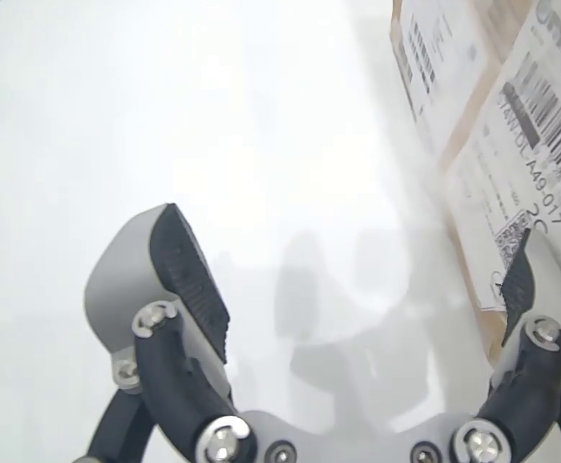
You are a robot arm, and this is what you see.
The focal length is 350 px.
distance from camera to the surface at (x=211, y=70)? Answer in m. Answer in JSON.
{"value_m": 0.261}
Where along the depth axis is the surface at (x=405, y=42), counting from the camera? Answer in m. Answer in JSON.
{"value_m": 0.202}
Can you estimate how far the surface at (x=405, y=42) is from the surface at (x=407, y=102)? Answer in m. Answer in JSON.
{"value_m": 0.039}
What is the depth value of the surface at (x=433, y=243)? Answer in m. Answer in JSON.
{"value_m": 0.193}
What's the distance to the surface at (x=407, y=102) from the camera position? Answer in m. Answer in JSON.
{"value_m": 0.224}
